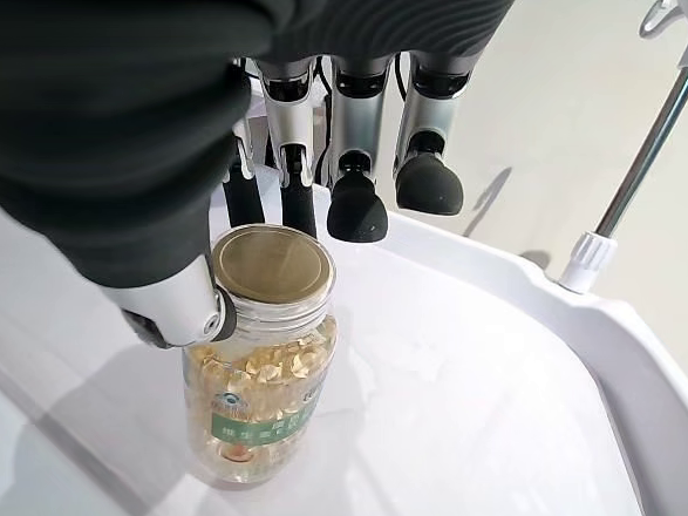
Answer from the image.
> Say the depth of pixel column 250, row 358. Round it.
9 cm
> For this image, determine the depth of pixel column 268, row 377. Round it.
10 cm
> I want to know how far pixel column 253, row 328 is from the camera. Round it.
9 cm
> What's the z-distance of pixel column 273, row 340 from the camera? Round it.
9 cm
